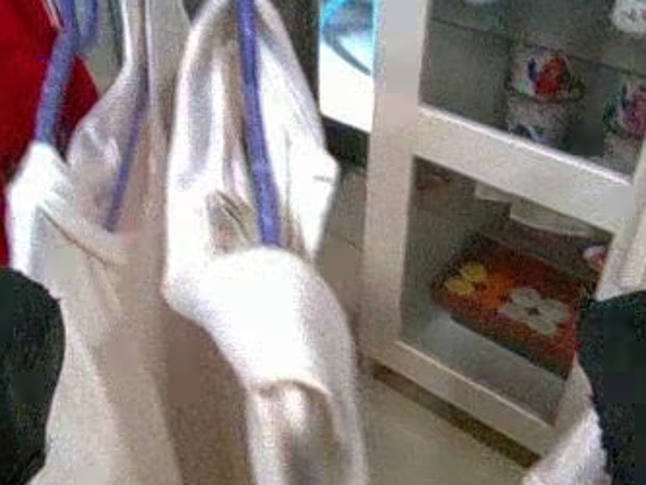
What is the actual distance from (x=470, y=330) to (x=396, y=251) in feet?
0.63

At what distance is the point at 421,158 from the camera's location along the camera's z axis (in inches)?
38.40

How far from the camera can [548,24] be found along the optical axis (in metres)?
0.87

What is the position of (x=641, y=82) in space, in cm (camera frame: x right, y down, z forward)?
(31.3, -15.8, 80.1)

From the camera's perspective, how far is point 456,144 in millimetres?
930

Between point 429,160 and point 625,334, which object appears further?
point 429,160

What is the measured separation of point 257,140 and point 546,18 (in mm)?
644

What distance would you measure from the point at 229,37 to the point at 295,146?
0.177 ft

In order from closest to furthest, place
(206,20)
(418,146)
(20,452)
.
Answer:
(20,452), (206,20), (418,146)

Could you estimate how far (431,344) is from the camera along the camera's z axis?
117.8cm

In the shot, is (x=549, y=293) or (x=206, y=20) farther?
(x=549, y=293)

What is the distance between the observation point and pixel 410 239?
1084 mm

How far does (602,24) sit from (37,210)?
2.370 ft

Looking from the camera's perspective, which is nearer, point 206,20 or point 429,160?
point 206,20

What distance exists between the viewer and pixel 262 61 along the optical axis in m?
0.32

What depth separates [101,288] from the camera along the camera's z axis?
26.7 centimetres

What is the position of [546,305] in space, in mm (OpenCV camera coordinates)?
(302, 86, 1097)

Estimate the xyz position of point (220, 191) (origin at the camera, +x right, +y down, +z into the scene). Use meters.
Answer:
(-0.039, -0.019, 0.293)

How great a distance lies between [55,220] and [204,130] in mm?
76

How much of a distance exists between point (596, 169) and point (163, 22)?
581mm

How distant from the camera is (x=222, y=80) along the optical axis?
0.31 meters

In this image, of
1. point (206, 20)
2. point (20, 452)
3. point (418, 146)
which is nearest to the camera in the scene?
point (20, 452)

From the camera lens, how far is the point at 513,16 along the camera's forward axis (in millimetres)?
890
